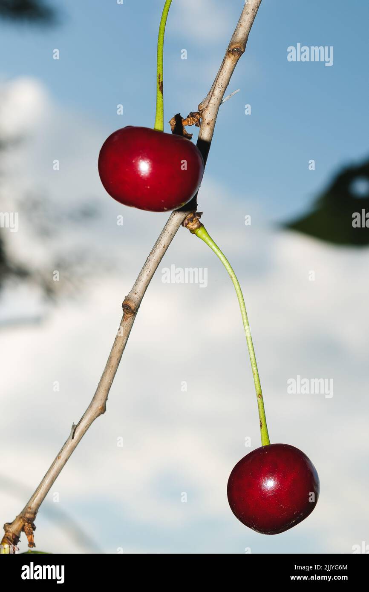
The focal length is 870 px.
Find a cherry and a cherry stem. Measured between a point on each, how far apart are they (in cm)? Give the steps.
Cherry: pixel (150, 168), depth ≈ 15.5 cm
Cherry stem: pixel (247, 329), depth ≈ 17.0 cm
Offset in the image plane ≈ 3.4 cm
Depth offset = 17.0 - 15.5 = 1.5 cm
Straight-line distance = sqrt(offset in the image plane^2 + depth offset^2) = sqrt(3.4^2 + 1.5^2) = 3.7 cm
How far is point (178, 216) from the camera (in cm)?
16.5
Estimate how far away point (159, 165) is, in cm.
15.5
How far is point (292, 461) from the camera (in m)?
0.177
